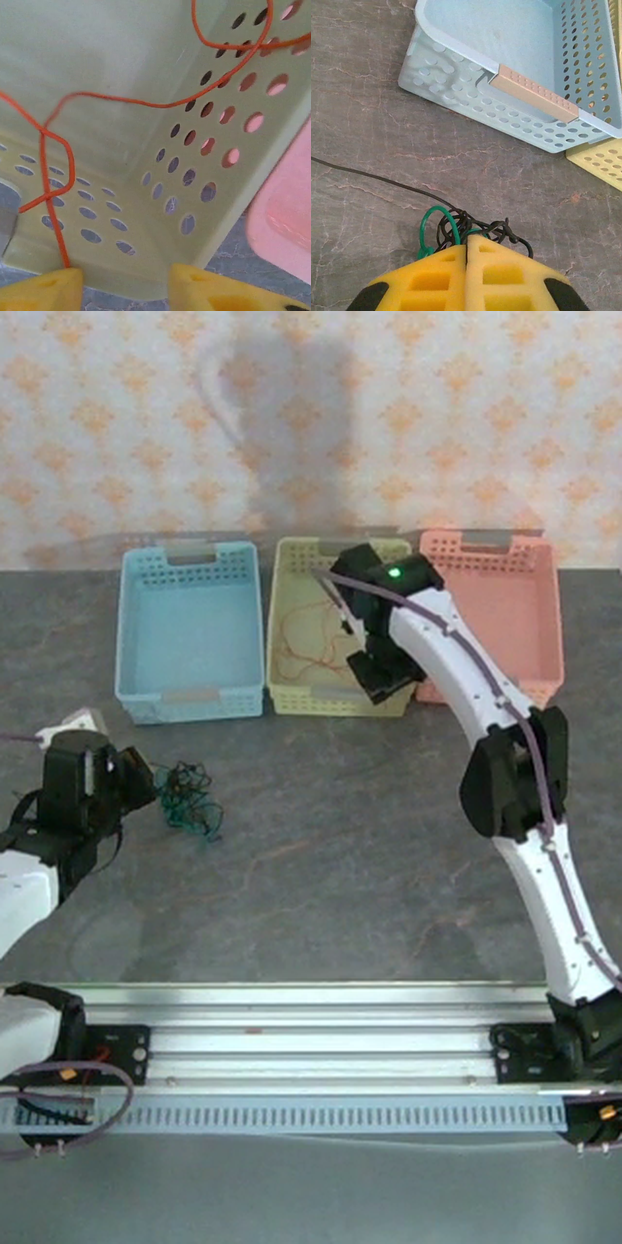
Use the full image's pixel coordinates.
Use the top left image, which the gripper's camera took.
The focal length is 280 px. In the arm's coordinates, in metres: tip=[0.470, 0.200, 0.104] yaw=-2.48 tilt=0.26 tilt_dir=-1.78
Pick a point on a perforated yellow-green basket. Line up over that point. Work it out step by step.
Perforated yellow-green basket: at (188, 166)
Where the gripper would land: (119, 275)
Error right in the image ≈ 0.036 m
Error up in the image ≈ 0.028 m
Image right, in the arm's axes = (cos(yaw), sin(yaw)) = (cos(-2.48), sin(-2.48)) = (-0.789, -0.614)
Image up, in the arm's axes = (-sin(yaw), cos(yaw)) = (0.614, -0.789)
Move = error right × image right + error up × image up = 0.036 × (-0.789, -0.614) + 0.028 × (0.614, -0.789) = (-0.011, -0.044) m
Goal = tip + move = (0.470, 0.200) + (-0.011, -0.044) = (0.459, 0.156) m
Length of the move = √((-0.011)² + (-0.044)²) = 0.045 m
Lined up before the move (within 0.02 m)? 0.045 ≥ 0.02, so no
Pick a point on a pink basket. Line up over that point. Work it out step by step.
Pink basket: at (303, 209)
Where the gripper would land: (119, 275)
Error right in the image ≈ 0.157 m
Error up in the image ≈ -0.027 m, after correcting for the viewing angle (in raw pixels, the point is above the landing spot)
Image right, in the arm's axes = (cos(yaw), sin(yaw)) = (cos(-2.48), sin(-2.48)) = (-0.789, -0.614)
Image up, in the arm's axes = (-sin(yaw), cos(yaw)) = (0.614, -0.789)
Move = error right × image right + error up × image up = 0.157 × (-0.789, -0.614) + (-0.027) × (0.614, -0.789) = (-0.140, -0.075) m
Goal = tip + move = (0.470, 0.200) + (-0.140, -0.075) = (0.330, 0.125) m
Length of the move = √((-0.140)² + (-0.075)²) = 0.159 m
Lined up before the move (within 0.02 m)? 0.159 ≥ 0.02, so no
